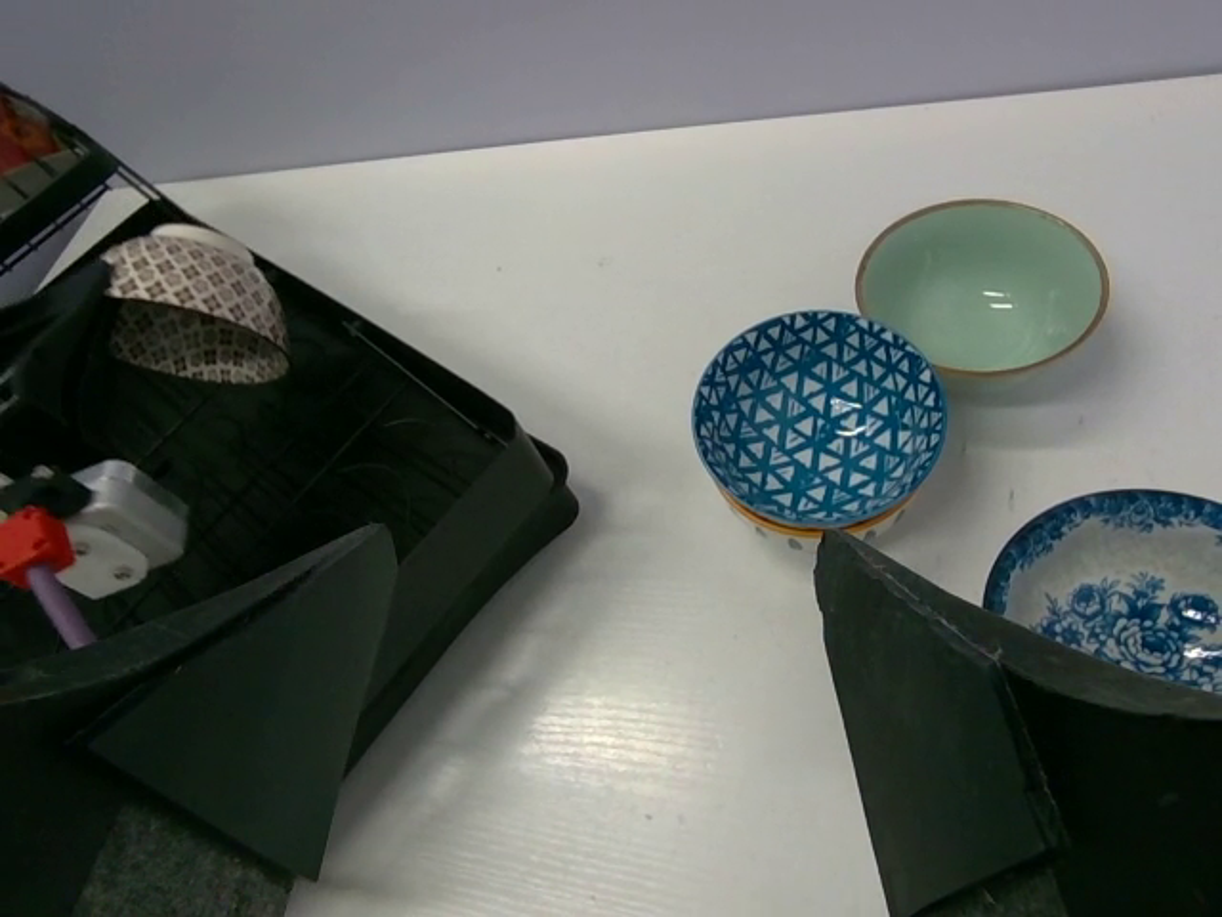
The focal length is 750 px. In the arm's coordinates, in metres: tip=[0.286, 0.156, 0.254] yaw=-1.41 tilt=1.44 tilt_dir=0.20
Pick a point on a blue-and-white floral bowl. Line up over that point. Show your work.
Blue-and-white floral bowl: at (1114, 574)
Going straight down, the gripper lands at: (755, 764)
Error right in the image ≈ 0.162 m
Error up in the image ≈ 0.062 m
Image right, in the arm's axes = (cos(yaw), sin(yaw)) = (cos(-1.41), sin(-1.41)) = (0.160, -0.987)
Image up, in the arm's axes = (-sin(yaw), cos(yaw)) = (0.987, 0.160)
Move = error right * image right + error up * image up = 0.162 * (0.160, -0.987) + 0.062 * (0.987, 0.160) = (0.087, -0.150) m
Target = tip + move = (0.286, 0.156) + (0.087, -0.150) = (0.373, 0.006) m
Distance to move = sqrt(0.087^2 + (-0.150)^2) = 0.173 m
Already lined up (within 0.02 m)? 0.173 >= 0.02, so no
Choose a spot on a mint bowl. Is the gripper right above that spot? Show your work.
Mint bowl: at (995, 287)
Going straight down, the gripper lands at: (755, 764)
Error right in the image ≈ 0.158 m
Error up in the image ≈ 0.239 m
Image right, in the arm's axes = (cos(yaw), sin(yaw)) = (cos(-1.41), sin(-1.41)) = (0.160, -0.987)
Image up, in the arm's axes = (-sin(yaw), cos(yaw)) = (0.987, 0.160)
Move = error right * image right + error up * image up = 0.158 * (0.160, -0.987) + 0.239 * (0.987, 0.160) = (0.261, -0.118) m
Target = tip + move = (0.286, 0.156) + (0.261, -0.118) = (0.547, 0.038) m
Distance to move = sqrt(0.261^2 + (-0.118)^2) = 0.286 m
Lined up (within 0.02 m)? 0.286 >= 0.02, so no
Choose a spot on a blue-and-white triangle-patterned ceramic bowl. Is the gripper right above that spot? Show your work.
Blue-and-white triangle-patterned ceramic bowl: at (816, 409)
Going straight down, the gripper lands at: (755, 764)
Error right in the image ≈ 0.051 m
Error up in the image ≈ 0.173 m
Image right, in the arm's axes = (cos(yaw), sin(yaw)) = (cos(-1.41), sin(-1.41)) = (0.160, -0.987)
Image up, in the arm's axes = (-sin(yaw), cos(yaw)) = (0.987, 0.160)
Move = error right * image right + error up * image up = 0.051 * (0.160, -0.987) + 0.173 * (0.987, 0.160) = (0.179, -0.023) m
Target = tip + move = (0.286, 0.156) + (0.179, -0.023) = (0.465, 0.133) m
Distance to move = sqrt(0.179^2 + (-0.023)^2) = 0.180 m
Lined up (within 0.02 m)? 0.180 >= 0.02, so no
